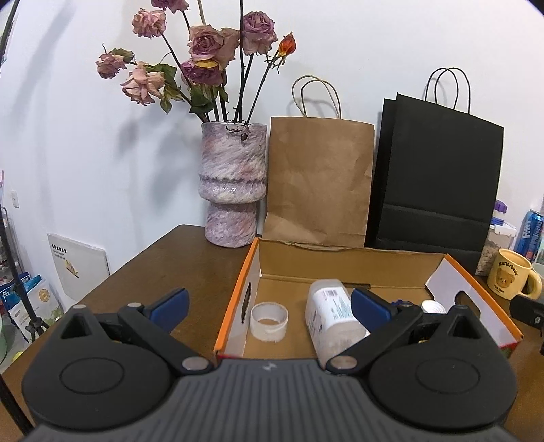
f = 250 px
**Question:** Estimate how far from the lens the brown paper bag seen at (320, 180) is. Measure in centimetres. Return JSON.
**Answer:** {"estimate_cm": 46.5}

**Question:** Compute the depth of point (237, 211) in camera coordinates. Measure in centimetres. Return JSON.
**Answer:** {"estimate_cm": 47.8}

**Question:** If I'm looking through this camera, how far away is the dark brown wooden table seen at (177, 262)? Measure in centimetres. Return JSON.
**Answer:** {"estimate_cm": 42.7}

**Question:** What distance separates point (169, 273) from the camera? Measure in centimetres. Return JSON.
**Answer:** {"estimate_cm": 39.2}

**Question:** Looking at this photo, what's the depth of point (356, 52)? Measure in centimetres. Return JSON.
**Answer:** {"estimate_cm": 41.9}

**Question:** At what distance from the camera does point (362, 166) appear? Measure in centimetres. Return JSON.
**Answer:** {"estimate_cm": 44.7}

